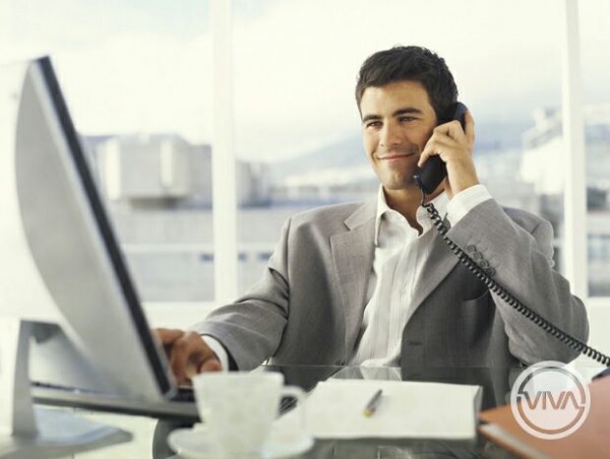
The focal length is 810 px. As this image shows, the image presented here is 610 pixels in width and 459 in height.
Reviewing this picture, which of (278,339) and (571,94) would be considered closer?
(278,339)

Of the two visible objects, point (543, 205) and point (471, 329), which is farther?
point (543, 205)

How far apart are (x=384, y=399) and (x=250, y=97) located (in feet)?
11.0

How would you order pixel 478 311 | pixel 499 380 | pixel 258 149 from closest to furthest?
1. pixel 499 380
2. pixel 478 311
3. pixel 258 149

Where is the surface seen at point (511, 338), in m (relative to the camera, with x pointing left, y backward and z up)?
(-0.41, -1.60, -0.21)

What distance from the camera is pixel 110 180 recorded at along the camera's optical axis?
18.5 feet

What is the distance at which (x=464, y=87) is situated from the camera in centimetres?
426

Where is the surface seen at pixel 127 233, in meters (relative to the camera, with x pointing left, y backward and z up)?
(1.41, -6.48, -0.03)

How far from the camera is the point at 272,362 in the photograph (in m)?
1.77

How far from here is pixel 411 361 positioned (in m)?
1.69

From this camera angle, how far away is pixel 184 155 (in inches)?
190

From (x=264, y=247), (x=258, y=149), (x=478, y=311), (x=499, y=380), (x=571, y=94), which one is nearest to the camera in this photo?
(x=499, y=380)

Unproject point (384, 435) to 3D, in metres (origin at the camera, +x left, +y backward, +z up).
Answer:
(-0.10, -0.98, -0.25)

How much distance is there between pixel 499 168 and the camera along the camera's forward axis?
15.6 feet

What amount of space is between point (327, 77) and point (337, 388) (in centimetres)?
334

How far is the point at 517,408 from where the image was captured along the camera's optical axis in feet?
3.36

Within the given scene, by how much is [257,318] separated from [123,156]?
11.8ft

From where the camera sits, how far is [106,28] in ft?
13.8

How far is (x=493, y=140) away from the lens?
4.58m

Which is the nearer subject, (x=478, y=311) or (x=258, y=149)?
(x=478, y=311)

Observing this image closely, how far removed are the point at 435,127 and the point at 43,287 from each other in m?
1.12

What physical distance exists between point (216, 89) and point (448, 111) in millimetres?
2064

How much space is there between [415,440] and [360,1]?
3468mm
